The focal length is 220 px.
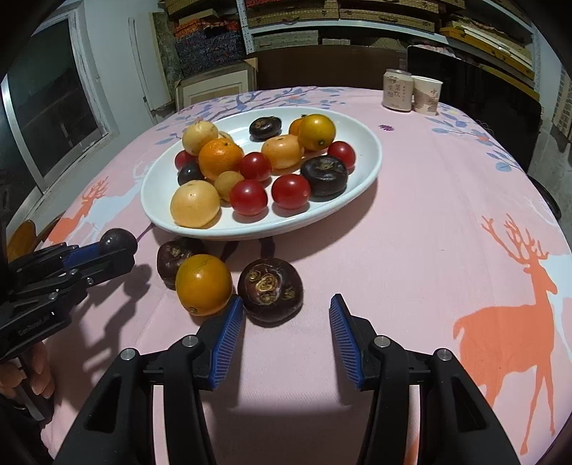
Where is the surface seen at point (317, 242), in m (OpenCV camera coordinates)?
(0.023, -0.001, 0.165)

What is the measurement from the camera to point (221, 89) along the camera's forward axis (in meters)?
1.110

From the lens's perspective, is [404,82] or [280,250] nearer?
[280,250]

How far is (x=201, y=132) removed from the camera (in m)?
0.195

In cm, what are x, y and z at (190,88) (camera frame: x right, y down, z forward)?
(-67.7, -107.7, 113.8)

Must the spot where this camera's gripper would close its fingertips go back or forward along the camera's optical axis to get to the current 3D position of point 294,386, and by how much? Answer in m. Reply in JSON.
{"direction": "back", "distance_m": 0.026}

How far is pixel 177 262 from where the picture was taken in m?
0.144

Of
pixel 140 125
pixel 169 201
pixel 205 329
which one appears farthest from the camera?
pixel 140 125

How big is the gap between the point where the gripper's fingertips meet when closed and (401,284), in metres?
0.077

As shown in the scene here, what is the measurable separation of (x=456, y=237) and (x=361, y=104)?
1.233ft

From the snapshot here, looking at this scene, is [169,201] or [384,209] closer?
[384,209]

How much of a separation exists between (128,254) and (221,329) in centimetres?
10.0

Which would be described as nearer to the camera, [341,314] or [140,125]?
[341,314]

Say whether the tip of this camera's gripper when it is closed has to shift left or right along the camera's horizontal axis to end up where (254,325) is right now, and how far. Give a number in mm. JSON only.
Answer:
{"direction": "left", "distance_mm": 22}

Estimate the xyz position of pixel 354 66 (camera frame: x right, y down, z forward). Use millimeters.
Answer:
(370, -979, 882)

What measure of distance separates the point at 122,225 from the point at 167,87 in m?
1.615

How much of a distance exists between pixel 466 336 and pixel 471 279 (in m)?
0.046

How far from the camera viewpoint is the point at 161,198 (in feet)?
0.639

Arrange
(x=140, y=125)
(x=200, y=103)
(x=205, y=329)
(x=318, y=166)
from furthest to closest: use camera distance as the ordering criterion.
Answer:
1. (x=140, y=125)
2. (x=200, y=103)
3. (x=318, y=166)
4. (x=205, y=329)

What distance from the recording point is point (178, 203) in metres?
0.158

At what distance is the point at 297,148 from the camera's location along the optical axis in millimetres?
200

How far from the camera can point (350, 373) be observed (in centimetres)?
7.5

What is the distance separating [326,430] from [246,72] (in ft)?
4.884

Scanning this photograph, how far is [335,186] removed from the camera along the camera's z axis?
16.9 cm

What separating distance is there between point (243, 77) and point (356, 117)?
1.127m

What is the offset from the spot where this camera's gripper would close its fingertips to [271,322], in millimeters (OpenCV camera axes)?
(-11, 12, 1)

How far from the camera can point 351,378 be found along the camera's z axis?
7.2 centimetres
